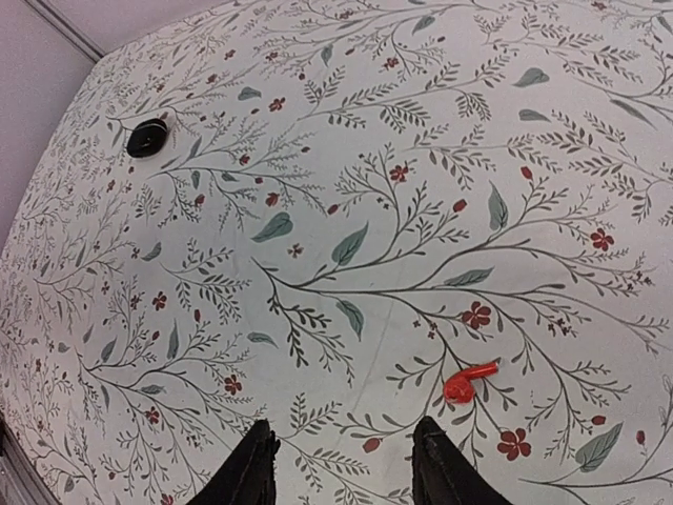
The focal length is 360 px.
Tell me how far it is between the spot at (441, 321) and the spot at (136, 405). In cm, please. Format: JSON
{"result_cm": 25.1}
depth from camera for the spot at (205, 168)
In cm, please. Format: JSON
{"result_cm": 30.7}
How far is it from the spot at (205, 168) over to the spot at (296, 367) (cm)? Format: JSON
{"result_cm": 19.8}
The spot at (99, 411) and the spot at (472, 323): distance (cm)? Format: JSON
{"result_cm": 32.9}
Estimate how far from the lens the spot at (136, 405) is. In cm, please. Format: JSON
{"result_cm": 25.0}
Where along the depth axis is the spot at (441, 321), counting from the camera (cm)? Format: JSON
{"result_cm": 19.3}
